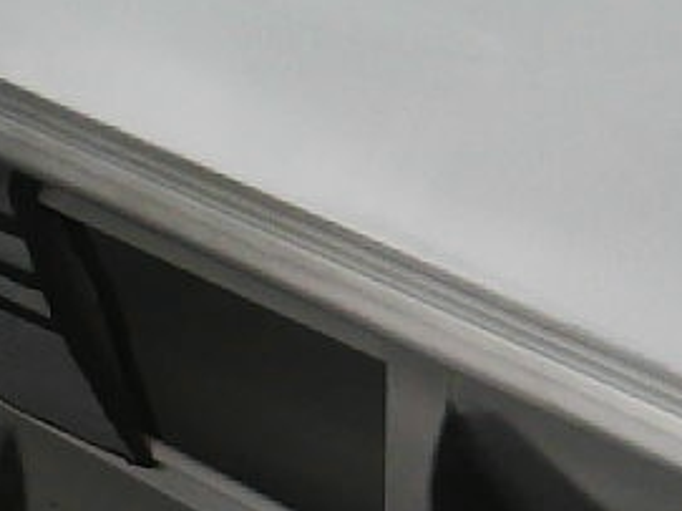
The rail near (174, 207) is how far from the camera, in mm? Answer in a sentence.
It's 279 mm away.

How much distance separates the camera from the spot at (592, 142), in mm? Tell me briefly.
Somewhere near 237 mm.

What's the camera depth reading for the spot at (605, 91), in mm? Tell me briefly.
Maybe 231 mm.

